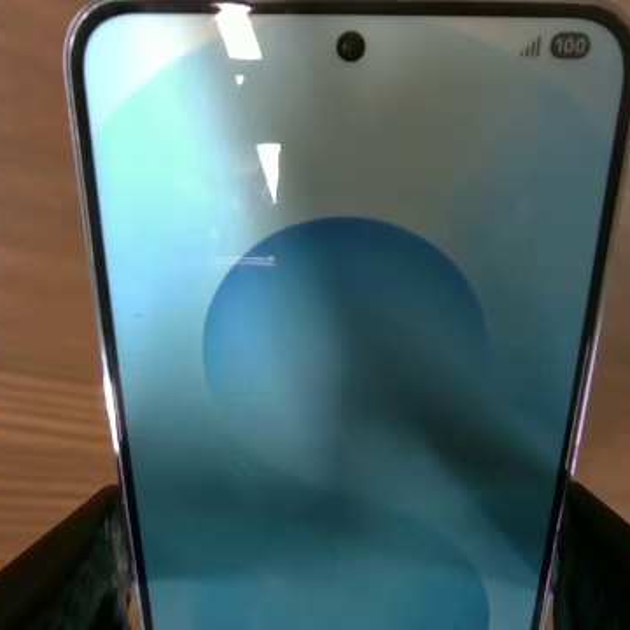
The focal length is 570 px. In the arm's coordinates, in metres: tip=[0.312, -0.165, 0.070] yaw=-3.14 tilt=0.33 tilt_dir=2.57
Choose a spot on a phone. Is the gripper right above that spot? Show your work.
Phone: at (350, 156)
Spot straight below the gripper: (337, 516)
Gap right in the picture: about 0.005 m
Gap up in the picture: about 0.056 m
Picture right, in the arm's axes = (cos(yaw), sin(yaw)) = (cos(-3.14), sin(-3.14)) = (-1.000, -0.002)
Picture up, in the arm's axes = (-sin(yaw), cos(yaw)) = (0.002, -1.000)
Move = gap right * picture right + gap up * picture up = 0.005 * (-1.000, -0.002) + 0.056 * (0.002, -1.000) = (-0.005, -0.056) m
Goal = tip + move = (0.312, -0.165) + (-0.005, -0.056) = (0.307, -0.221) m
Distance to move = sqrt((-0.005)^2 + (-0.056)^2) = 0.056 m
Lined up (within 0.02 m)? 0.056 >= 0.02, so no
